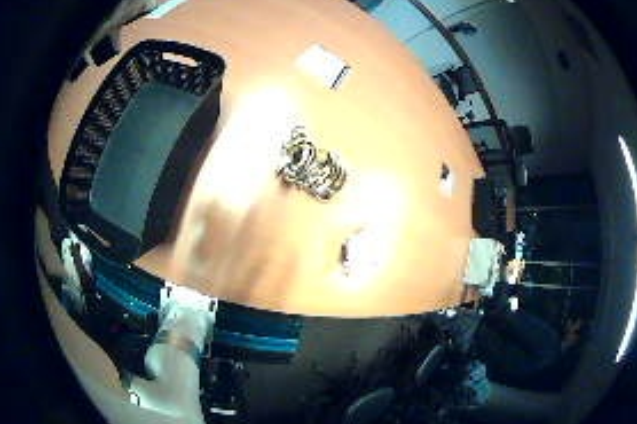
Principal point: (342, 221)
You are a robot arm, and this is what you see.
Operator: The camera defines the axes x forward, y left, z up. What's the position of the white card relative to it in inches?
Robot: 17.2, 2.3, 19.1
